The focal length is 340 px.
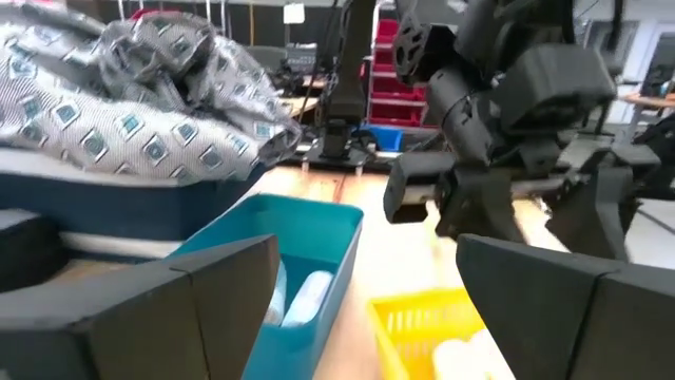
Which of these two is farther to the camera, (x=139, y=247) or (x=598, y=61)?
(x=139, y=247)

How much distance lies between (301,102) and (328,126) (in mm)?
1579

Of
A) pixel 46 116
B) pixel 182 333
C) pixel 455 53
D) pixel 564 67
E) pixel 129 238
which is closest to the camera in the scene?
pixel 182 333

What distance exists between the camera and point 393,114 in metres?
3.987

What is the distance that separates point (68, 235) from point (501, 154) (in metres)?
0.405

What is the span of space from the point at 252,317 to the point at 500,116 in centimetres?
20.7

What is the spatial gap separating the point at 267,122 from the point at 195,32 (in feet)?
0.322

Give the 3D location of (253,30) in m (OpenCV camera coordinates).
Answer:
(-1.117, -2.098, 4.372)

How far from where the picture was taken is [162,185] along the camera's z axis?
0.301 m

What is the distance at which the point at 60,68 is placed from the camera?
0.279 meters

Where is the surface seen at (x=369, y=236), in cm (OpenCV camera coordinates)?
(3.8, 5.6, 44.0)

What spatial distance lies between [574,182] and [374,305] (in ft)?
0.519

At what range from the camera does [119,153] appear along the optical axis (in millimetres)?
250

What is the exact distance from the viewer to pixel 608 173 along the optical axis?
0.703 feet

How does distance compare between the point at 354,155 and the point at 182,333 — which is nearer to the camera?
the point at 182,333

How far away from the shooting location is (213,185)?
0.358 meters

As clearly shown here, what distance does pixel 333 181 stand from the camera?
0.632 meters

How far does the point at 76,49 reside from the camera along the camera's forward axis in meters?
0.302

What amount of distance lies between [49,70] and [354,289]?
0.319 metres

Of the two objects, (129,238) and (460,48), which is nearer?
(460,48)

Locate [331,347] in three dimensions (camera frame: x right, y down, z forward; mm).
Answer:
(-7, 121, 266)

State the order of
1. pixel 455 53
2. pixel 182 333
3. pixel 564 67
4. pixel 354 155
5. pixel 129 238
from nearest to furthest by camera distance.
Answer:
pixel 182 333 < pixel 564 67 < pixel 455 53 < pixel 129 238 < pixel 354 155

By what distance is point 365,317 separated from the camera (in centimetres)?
29.9
